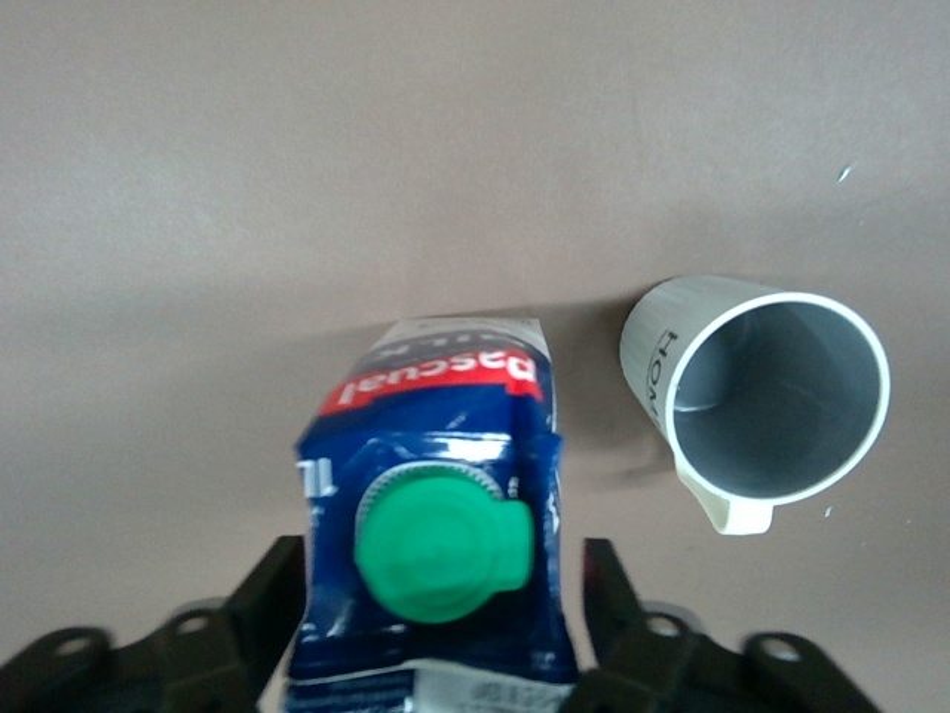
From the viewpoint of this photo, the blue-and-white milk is 114mm away.
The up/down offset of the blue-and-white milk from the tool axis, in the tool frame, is 37mm up.
